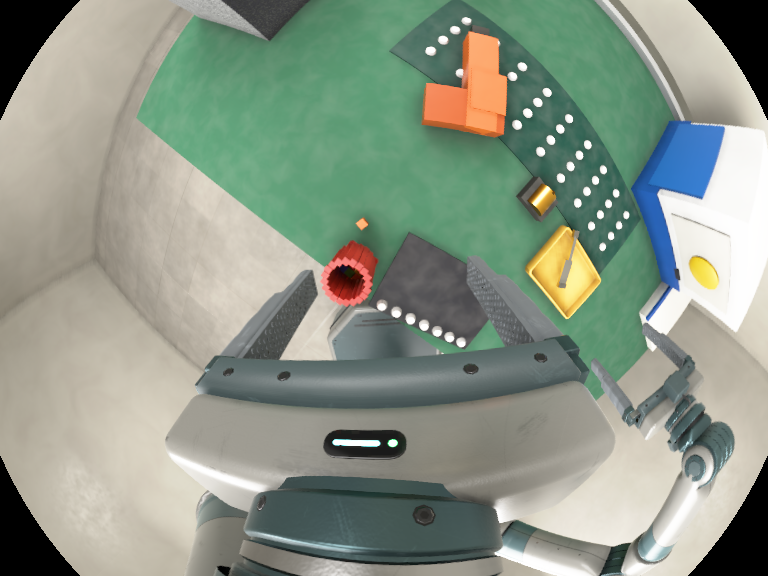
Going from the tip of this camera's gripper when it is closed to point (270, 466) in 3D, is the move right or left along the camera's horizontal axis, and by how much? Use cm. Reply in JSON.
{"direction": "left", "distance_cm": 3.1}

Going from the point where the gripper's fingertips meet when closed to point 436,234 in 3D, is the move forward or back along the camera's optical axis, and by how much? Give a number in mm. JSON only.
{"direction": "forward", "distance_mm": 271}

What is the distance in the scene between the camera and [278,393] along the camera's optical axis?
0.067 m

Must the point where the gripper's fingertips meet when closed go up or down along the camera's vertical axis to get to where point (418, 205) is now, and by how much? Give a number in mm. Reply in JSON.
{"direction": "up", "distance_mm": 146}

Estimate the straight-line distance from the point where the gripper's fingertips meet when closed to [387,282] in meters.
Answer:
0.309

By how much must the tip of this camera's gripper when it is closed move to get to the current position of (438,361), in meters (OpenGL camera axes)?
(0.012, -0.033, 0.134)

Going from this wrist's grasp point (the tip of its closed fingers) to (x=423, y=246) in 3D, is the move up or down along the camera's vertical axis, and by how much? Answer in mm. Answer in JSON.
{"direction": "up", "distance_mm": 70}

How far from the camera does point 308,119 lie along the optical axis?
0.392 metres

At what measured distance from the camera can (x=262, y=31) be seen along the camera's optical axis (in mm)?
266

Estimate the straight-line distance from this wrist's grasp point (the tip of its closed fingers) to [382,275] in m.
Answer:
0.312

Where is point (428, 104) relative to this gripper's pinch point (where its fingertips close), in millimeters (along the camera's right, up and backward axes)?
(68, 290, -125)

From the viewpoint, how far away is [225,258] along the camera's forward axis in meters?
1.291

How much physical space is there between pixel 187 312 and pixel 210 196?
91.9cm

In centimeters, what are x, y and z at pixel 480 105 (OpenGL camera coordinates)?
(16.1, 30.4, -32.3)

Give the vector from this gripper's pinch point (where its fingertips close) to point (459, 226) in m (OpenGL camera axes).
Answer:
(0.143, 0.110, -0.261)

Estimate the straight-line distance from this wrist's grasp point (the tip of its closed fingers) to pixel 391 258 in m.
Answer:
0.300

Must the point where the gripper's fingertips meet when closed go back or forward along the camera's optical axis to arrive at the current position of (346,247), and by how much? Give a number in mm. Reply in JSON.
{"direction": "forward", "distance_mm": 253}

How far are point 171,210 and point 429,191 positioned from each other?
1.652 meters

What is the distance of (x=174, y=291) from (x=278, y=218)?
5.359 ft

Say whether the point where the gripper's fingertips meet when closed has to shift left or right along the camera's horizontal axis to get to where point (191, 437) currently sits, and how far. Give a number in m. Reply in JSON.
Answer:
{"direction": "left", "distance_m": 0.059}
